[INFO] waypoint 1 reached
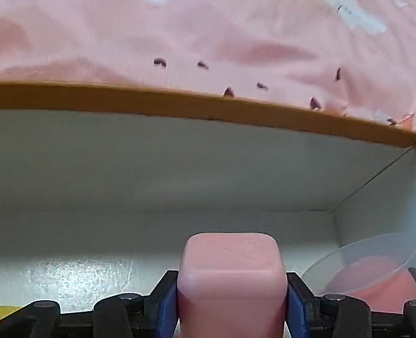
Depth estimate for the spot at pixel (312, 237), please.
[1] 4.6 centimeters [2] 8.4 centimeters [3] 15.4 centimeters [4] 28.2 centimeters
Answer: 4
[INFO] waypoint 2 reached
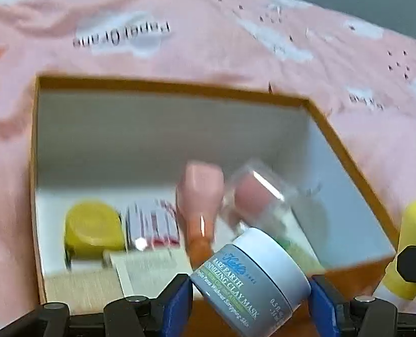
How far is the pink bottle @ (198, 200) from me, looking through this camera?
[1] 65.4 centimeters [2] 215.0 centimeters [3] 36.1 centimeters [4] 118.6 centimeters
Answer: 3
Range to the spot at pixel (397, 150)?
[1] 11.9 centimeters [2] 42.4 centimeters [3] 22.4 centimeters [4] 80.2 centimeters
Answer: 2
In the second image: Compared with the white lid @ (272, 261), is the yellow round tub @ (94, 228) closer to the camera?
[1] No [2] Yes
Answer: 1
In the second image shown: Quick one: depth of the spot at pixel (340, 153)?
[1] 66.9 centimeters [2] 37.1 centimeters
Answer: 2
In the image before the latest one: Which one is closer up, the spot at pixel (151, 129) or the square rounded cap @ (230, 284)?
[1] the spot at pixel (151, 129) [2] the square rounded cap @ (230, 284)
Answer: 2
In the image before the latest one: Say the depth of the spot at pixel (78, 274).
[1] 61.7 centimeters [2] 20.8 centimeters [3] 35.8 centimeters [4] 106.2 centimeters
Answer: 2
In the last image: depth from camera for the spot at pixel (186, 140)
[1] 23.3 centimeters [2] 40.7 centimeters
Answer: 2
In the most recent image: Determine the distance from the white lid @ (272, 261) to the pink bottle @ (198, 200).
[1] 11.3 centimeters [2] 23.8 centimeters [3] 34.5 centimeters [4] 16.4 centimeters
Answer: 2
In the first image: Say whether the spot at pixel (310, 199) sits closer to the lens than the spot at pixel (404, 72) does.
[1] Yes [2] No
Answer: 1
